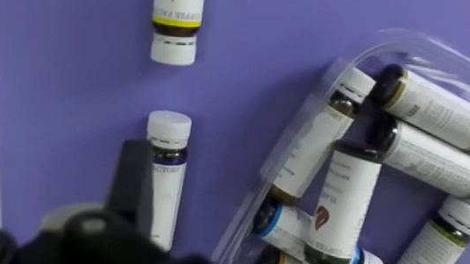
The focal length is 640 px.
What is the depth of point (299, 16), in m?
0.33
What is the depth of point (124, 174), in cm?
13.7
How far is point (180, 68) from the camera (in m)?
0.33
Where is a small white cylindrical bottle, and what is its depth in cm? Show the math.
Position in the image: (417, 100)
Edge pixels: (434, 135), (455, 95)
Size in pixels = √((455 − 434)² + (135 − 95)²) = 45 px
Physical size ≈ 2.3 cm
Depth = focal length × physical size / size in pixels = 640 × 2.3 / 45 = 32.7 cm
